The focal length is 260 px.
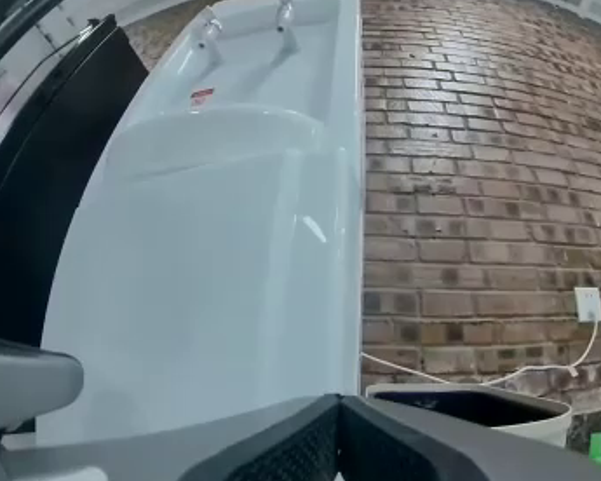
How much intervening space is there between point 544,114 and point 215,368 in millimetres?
1133

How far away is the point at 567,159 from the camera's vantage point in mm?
565

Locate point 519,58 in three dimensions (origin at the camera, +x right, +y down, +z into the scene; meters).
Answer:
(0.872, -0.799, 0.770)

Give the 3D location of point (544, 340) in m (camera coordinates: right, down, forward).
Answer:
(0.538, 0.214, 0.410)

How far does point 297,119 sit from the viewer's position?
196 millimetres

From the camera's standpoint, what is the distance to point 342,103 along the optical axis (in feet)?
0.708

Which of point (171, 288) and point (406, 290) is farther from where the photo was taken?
point (406, 290)

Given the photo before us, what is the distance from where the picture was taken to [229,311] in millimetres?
151

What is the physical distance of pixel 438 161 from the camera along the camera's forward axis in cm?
63.2

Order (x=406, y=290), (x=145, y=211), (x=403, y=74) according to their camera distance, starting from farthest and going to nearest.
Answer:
(x=403, y=74) → (x=406, y=290) → (x=145, y=211)

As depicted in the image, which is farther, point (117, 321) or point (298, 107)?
point (298, 107)

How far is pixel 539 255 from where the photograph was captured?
48.5cm

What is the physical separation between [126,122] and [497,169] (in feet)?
2.622

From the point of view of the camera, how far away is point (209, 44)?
0.312 m

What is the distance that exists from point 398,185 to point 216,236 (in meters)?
0.560

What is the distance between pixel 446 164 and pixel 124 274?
71.5 cm

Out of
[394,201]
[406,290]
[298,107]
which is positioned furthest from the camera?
[394,201]

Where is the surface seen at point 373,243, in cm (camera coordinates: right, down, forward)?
(16.5, 0.4, 58.0)

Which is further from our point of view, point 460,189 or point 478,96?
point 478,96

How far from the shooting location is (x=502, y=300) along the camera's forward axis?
1.535 feet

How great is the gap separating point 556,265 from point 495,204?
0.723ft

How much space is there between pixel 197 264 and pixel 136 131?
5.62 inches

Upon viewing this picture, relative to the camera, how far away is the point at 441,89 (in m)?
0.738
